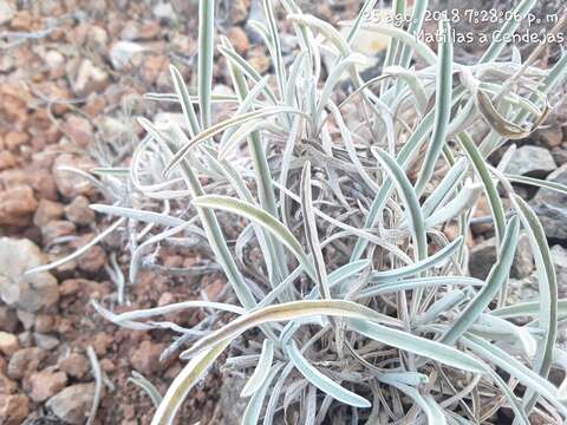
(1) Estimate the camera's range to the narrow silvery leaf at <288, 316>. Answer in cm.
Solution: 25.6cm
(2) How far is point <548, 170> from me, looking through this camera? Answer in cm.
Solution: 38.3cm
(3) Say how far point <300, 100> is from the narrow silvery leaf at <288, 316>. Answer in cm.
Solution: 10.8cm
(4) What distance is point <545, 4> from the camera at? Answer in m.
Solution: 0.366m
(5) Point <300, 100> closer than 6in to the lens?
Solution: nope
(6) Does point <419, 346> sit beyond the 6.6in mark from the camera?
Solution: yep
